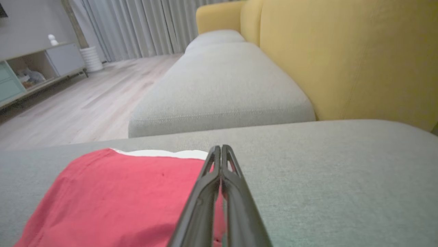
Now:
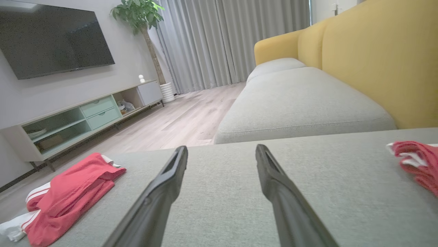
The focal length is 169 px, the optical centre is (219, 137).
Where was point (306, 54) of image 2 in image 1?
[246, 28]
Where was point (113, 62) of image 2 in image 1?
[4, 15]
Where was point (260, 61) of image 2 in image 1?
[202, 30]
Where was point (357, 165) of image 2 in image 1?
[260, 178]
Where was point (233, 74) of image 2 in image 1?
[175, 43]
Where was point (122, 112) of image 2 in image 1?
[26, 84]
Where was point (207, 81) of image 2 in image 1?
[144, 48]
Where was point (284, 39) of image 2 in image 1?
[227, 8]
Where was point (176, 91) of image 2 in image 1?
[104, 58]
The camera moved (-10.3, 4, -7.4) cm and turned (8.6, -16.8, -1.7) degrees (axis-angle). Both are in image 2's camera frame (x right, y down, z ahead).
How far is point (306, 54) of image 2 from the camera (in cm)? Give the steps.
Same point in image 1: (246, 28)
Lens distortion: small
With the camera's turn undone = (246, 28) rotated by (-8.6, 16.8, 1.7) degrees = (299, 54)
Parallax in x = 299 - 306 = -7 px, too small to triangulate
Depth by eye ~ 174.1 cm
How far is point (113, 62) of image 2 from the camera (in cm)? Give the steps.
Same point in image 1: (4, 15)
Lens distortion: too large to triangulate
Depth by eye ~ 243.6 cm
